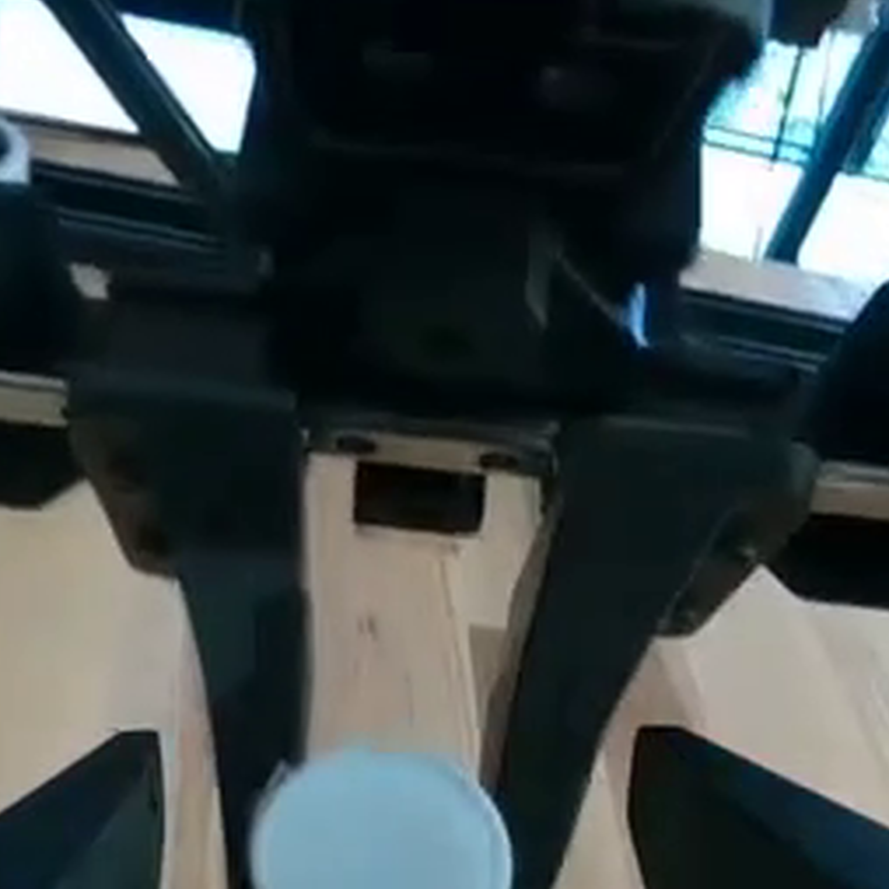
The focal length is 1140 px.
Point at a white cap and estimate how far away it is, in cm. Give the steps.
Position in the image: (376, 845)
Edges: (254, 872), (509, 886)
Size in pixels = √((509 - 254)² + (886 - 872)²) = 255 px
True size ≈ 2.5 cm
Distance from the camera = focal length × true size / size in pixels = 1140 × 2.5 / 255 = 11.2 cm
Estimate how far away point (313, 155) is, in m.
0.147
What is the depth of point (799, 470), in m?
0.137
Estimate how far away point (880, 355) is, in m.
0.146
